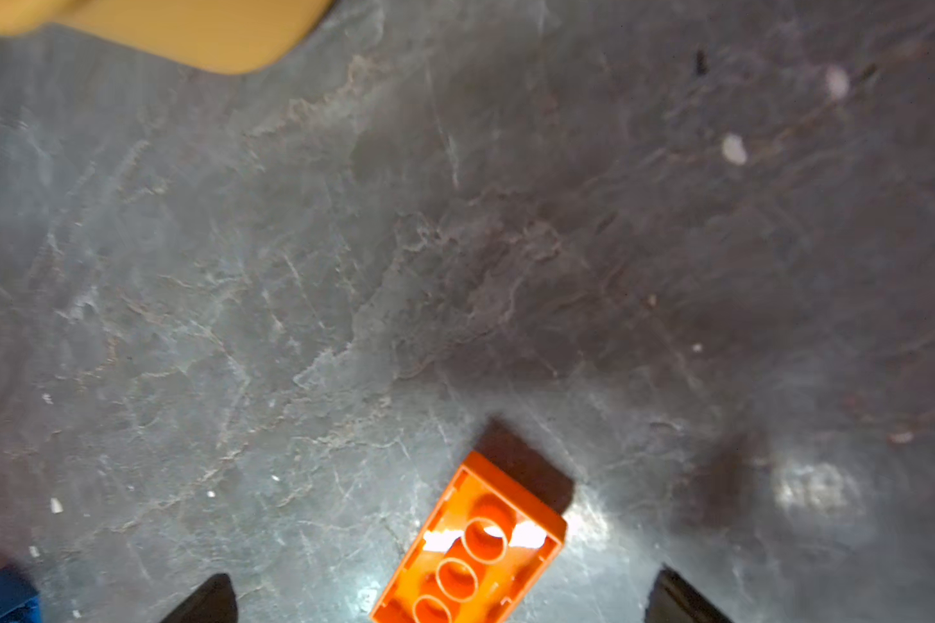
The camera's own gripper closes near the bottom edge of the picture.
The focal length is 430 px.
Estimate the distance between the fingertips and the yellow tub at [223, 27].
0.131 metres.
